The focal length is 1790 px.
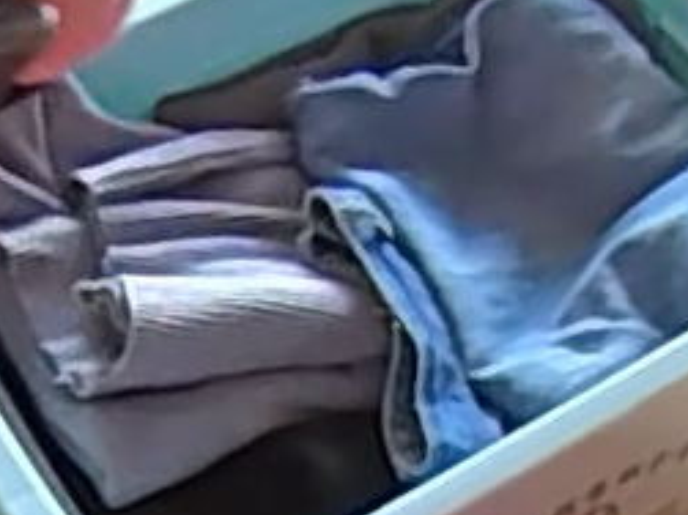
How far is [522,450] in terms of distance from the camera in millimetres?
734

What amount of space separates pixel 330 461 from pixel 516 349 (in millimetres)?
102

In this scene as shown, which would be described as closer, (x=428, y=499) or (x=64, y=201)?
(x=428, y=499)

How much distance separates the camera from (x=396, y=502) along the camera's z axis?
0.73 m

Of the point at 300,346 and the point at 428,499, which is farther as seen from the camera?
the point at 300,346

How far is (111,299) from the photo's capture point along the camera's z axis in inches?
31.09

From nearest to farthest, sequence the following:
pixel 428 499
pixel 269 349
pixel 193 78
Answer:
pixel 428 499 < pixel 269 349 < pixel 193 78

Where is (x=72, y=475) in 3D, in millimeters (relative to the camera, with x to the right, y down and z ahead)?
(-117, 96, 801)

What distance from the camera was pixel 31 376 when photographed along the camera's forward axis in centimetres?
80.7

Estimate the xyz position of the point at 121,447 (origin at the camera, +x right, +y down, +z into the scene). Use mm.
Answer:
(-96, 84, 800)

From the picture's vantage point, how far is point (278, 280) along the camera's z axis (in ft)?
2.73

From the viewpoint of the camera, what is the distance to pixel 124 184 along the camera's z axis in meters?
0.87

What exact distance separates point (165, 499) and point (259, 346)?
78mm

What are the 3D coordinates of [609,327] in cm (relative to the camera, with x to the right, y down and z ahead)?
(12.2, 3.2, 81.8)

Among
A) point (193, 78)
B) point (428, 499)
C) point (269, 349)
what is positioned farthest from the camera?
point (193, 78)

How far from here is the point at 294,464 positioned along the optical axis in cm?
80.1

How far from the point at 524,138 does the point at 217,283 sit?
18.6cm

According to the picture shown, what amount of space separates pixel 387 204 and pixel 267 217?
59mm

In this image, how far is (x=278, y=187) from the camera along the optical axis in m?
0.89

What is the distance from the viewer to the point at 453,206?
908mm

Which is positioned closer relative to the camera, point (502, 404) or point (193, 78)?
point (502, 404)

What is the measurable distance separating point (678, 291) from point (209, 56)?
280 mm

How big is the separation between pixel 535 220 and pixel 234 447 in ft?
0.68
